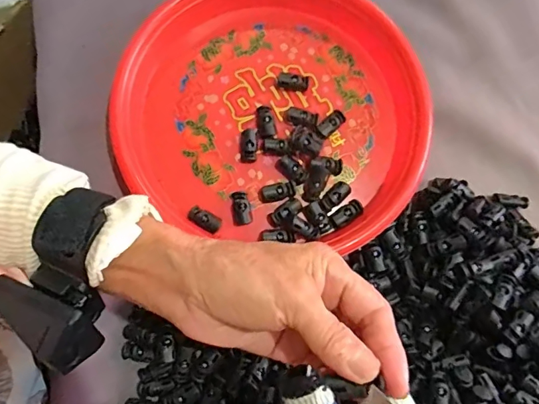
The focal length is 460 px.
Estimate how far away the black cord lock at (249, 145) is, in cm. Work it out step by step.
Edges: (248, 128), (248, 163)
Physical size ~ 3.0 cm
Size in the image = 163 - 128 = 35 px
Depth = focal length * physical size / size in the image = 460 * 3.0 / 35 = 39.4 cm
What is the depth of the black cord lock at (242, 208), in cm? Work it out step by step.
Edges: (238, 191), (243, 225)
Physical size ~ 2.9 cm
Size in the image = sqrt((243 - 238)**2 + (225 - 191)**2) = 34 px
Depth = focal length * physical size / size in the image = 460 * 2.9 / 34 = 39.2 cm
